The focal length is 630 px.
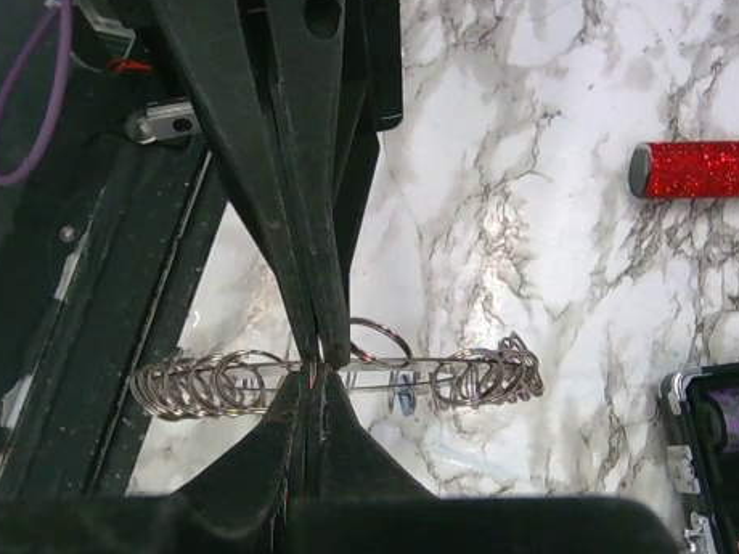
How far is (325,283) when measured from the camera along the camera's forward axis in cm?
15.0

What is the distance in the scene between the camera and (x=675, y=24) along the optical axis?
0.503 m

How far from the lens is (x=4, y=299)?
44.9 centimetres

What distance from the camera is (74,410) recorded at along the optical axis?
0.430m

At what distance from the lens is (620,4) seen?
0.509 metres

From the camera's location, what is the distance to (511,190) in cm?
46.8

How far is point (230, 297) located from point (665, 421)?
30.5 cm

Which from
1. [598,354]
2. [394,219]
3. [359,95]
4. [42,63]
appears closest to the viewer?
[359,95]

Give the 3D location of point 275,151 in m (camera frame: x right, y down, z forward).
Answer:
(-0.022, -0.029, 0.145)

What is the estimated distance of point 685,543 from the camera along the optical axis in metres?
0.376

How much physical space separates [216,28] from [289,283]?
59mm

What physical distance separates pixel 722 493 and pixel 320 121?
35.5cm

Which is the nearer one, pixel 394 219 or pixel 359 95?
pixel 359 95

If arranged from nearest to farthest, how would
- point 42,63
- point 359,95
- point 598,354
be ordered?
point 359,95, point 598,354, point 42,63

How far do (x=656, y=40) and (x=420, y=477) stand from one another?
376 mm

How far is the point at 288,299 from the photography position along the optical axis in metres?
0.151

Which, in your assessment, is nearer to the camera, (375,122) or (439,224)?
(375,122)

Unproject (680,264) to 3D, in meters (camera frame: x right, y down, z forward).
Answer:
(0.218, -0.009, 0.452)

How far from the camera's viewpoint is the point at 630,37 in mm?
501

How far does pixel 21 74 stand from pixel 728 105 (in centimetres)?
54.8

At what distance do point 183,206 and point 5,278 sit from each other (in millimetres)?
142

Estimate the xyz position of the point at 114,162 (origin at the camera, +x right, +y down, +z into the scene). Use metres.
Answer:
(-0.195, -0.087, 0.477)
